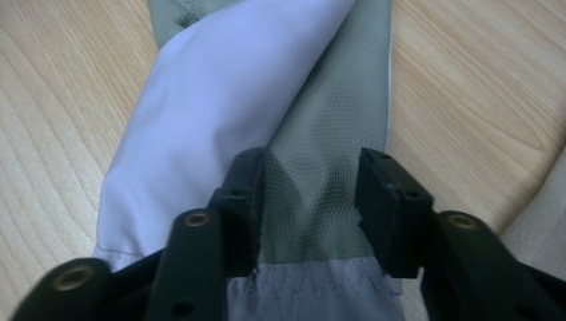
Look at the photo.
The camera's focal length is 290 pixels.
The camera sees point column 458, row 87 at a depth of 0.14m.
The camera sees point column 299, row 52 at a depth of 0.09m.
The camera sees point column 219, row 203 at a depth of 0.07m.
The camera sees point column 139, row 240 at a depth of 0.08m.
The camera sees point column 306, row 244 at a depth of 0.09m.
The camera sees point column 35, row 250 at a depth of 0.11m.
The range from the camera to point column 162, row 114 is 0.08m.
